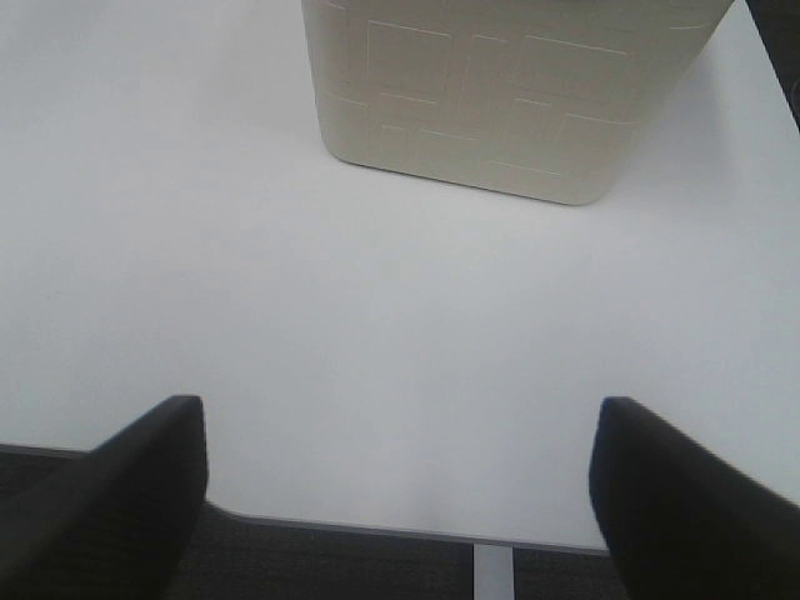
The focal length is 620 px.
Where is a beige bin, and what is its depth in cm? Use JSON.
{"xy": [500, 88], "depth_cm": 30.9}
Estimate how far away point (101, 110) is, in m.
0.410
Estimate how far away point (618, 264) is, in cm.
36.6
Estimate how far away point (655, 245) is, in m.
0.376
